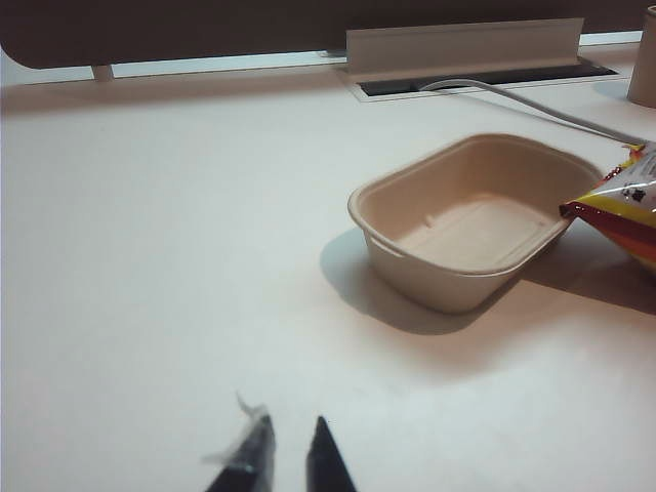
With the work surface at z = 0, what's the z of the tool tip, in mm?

Approximately 117 millimeters.

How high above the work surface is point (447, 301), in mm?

Approximately 15 millimeters.

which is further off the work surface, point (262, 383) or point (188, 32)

Point (188, 32).

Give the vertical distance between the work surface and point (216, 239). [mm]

Approximately 0 millimeters.

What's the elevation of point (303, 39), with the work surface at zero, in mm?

Approximately 39 millimeters.

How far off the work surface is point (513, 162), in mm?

Approximately 32 millimeters.

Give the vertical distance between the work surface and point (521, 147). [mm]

Approximately 44 millimeters.

